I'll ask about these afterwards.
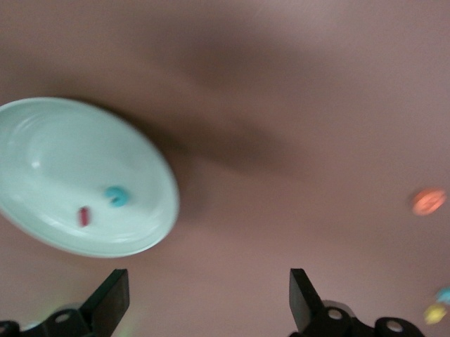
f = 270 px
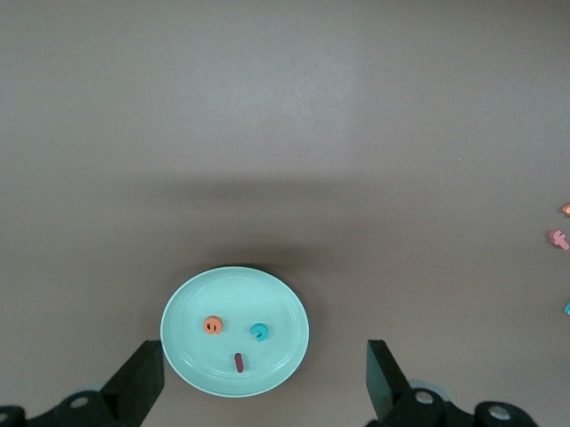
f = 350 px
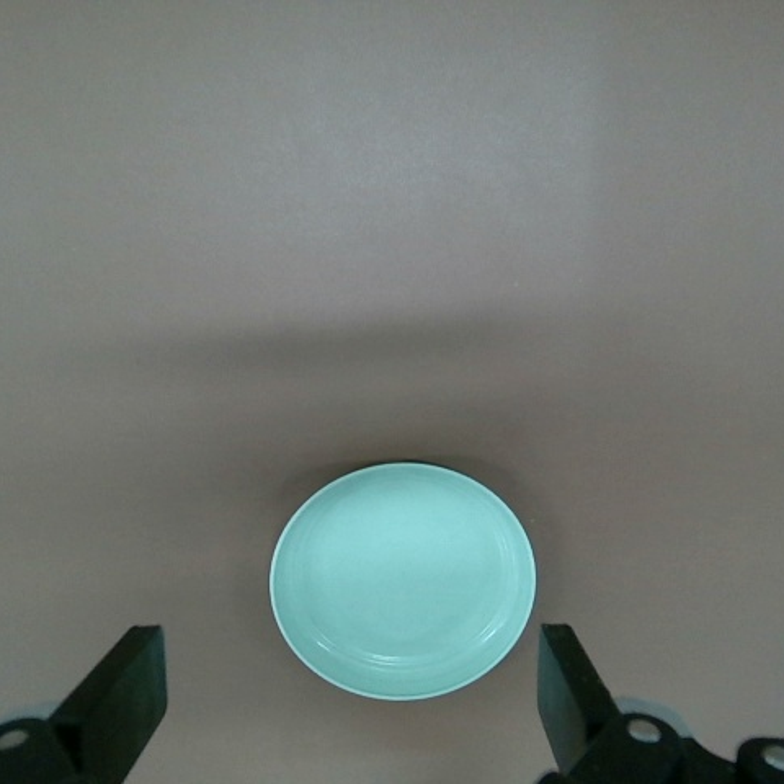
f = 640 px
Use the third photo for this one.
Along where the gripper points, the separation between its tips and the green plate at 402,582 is 12.5 in.
